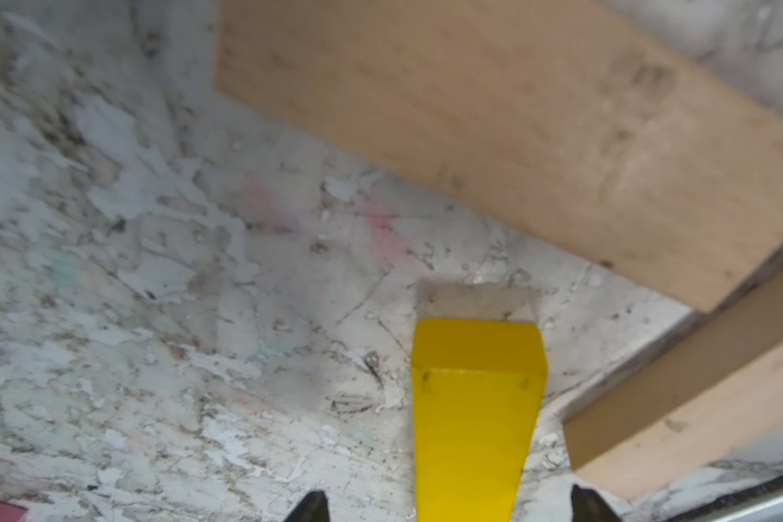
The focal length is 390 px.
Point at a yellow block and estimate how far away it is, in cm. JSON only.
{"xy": [478, 362], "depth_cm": 8.4}
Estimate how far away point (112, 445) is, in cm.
13.3
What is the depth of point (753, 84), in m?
0.062
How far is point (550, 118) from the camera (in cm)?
5.3
